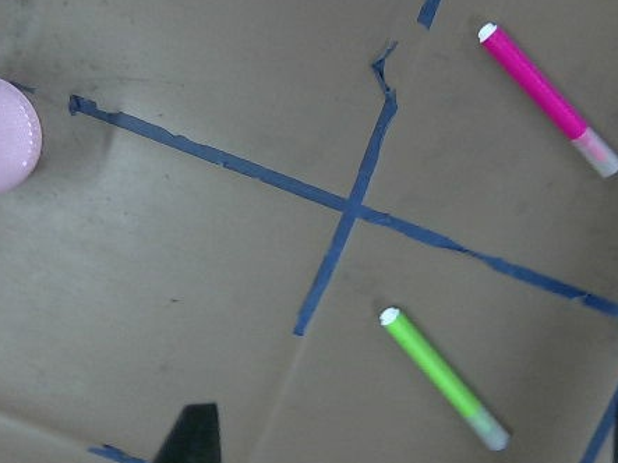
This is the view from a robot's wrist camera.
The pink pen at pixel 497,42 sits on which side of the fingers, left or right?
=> right
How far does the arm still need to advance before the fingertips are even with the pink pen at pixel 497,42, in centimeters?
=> approx. 28.2 centimeters
